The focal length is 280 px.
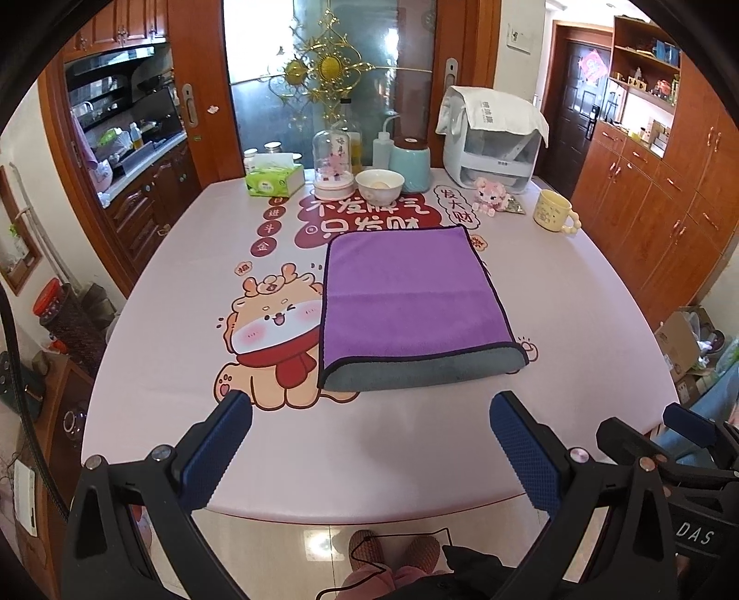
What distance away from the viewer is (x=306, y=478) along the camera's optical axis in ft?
0.915

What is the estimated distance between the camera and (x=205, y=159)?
0.740 m

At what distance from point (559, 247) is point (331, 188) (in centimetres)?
57.6

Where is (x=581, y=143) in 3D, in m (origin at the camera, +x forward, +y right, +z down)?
(1.945, 2.263, -1.794)

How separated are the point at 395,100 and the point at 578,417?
2.925 feet

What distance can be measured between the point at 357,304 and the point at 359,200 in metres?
0.342

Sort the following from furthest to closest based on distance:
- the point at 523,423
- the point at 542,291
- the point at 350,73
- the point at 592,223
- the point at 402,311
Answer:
the point at 592,223
the point at 350,73
the point at 542,291
the point at 402,311
the point at 523,423

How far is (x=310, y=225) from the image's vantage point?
584mm

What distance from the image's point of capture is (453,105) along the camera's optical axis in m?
0.589

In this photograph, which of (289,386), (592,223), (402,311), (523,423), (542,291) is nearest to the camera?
(523,423)

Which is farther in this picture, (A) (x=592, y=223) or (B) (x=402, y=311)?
(A) (x=592, y=223)

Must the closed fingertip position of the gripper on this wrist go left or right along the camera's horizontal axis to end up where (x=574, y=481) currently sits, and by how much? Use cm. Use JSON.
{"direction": "right", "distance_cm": 5.7}

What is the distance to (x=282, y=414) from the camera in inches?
12.93

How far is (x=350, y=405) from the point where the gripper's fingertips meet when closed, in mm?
224

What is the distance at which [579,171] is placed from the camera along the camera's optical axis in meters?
2.102

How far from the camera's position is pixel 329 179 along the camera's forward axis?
634 mm

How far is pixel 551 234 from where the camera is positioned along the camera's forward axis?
1.966 feet

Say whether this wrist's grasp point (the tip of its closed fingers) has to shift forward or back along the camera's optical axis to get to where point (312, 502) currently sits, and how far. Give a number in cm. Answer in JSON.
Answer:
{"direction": "forward", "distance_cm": 13.1}

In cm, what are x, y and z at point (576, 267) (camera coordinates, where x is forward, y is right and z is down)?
(52.3, 48.4, -10.5)

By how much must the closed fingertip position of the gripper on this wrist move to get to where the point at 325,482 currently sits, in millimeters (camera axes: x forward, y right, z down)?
(147, -47, 157)

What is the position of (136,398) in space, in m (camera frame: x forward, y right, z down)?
(0.320, -0.360, 0.134)

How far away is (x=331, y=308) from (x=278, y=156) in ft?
1.560

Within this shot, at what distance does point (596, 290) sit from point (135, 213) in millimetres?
1975

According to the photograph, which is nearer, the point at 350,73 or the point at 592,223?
the point at 350,73

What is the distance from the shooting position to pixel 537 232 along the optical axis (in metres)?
0.599

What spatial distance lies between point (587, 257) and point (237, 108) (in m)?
1.071

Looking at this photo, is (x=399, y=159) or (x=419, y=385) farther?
(x=399, y=159)
